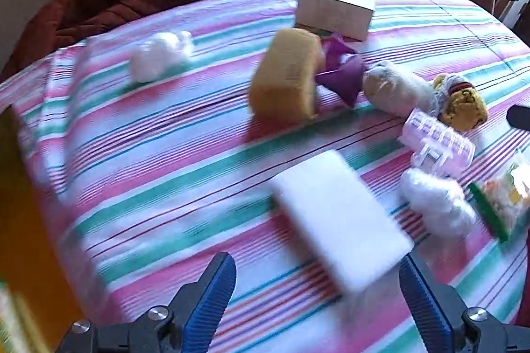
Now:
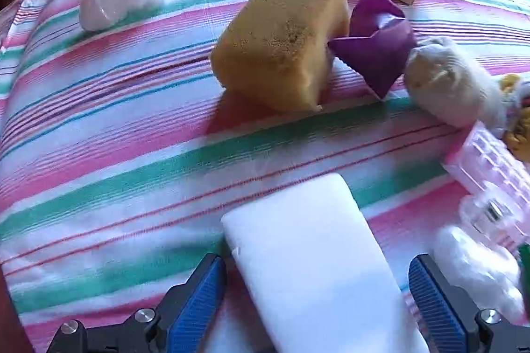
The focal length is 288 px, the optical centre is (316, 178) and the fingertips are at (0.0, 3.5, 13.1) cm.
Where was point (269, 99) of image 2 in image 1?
[284, 116]
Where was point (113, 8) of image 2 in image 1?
[157, 66]
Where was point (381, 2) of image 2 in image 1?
[341, 47]
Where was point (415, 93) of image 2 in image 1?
[372, 100]
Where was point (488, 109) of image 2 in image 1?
[421, 100]
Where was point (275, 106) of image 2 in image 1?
[288, 120]
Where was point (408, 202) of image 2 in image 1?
[382, 164]
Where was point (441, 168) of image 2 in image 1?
[400, 143]
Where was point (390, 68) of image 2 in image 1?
[354, 87]
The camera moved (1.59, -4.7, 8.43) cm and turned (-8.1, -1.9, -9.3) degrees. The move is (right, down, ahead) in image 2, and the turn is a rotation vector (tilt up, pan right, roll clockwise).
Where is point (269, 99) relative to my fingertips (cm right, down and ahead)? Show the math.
Same point in image 1: (284, 116)
Lens distortion: small
Without the rotation = (284, 116) rotated by (8.1, 1.9, 9.3) degrees = (307, 68)
Parallax in x = 307 - 269 = 38 px
Pixels from centre = 307 - 316 = -9 px
Depth = (focal length · move right - pixels from centre · move ahead) / parallax = (288 · 1.59 - (-9) · 8.43) / 38 = (457.92 - (-75.87)) / 38 = 533.79 / 38 = 14.0 cm
Right of the camera ≈ -2.4 cm
Down from the camera ≈ -4.0 cm
Offset = (right, down, depth) - fingertips = (-2.4, -4.0, 14.0) - (0.0, 3.5, 13.1) = (-2.4, -7.5, 0.9) cm
Would closing now pinch that exact spot? no
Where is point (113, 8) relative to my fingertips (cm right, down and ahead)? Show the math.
Same point in image 1: (157, 66)
Lens distortion: too large to triangulate
Depth by eye ≈ 13.8 cm
Right of the camera ≈ -14.4 cm
Down from the camera ≈ -12.1 cm
Offset = (right, down, depth) - fingertips = (-14.4, -12.1, 13.8) - (0.0, 3.5, 13.1) = (-14.4, -15.6, 0.7) cm
Would closing now pinch that exact spot? no
